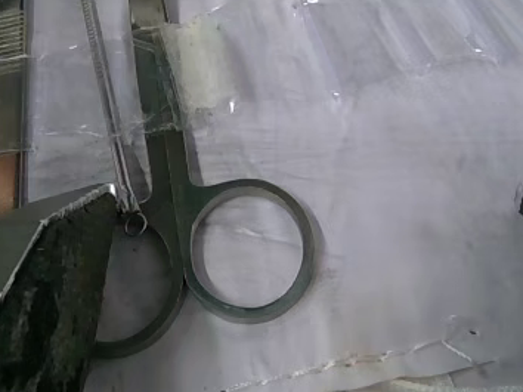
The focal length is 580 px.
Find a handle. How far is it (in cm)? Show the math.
Location: (206, 198)
Opposite edges: (184, 259), (316, 243)
Size in pixels = √((316 - 184)² + (259 - 243)²) = 133 px
True size ≈ 2.3 cm
Depth = focal length · true size / size in pixels = 580 · 2.3 / 133 = 10.0 cm
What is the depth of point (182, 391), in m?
0.09
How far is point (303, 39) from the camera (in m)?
0.13
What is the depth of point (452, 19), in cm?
13.4
